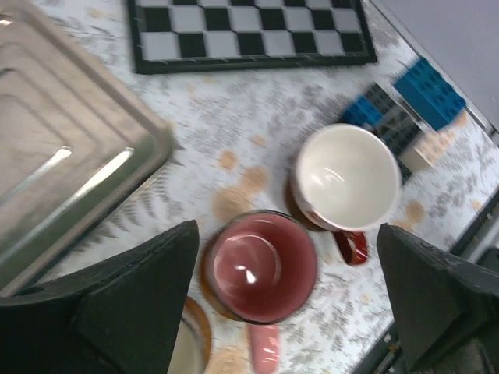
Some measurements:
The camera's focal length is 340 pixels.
- the chessboard @ (193, 35) left-right offset from the fingertips (centimetres; positive means left): +11.8
- hand lateral shift for the handle @ (350, 239) (centimetres; count left as positive): -6.0
- fingertip plane to the handle @ (350, 239) (centimetres): 9.8
- the chessboard @ (193, 35) offset from the fingertips along pointing direction (centimetres): 32.0
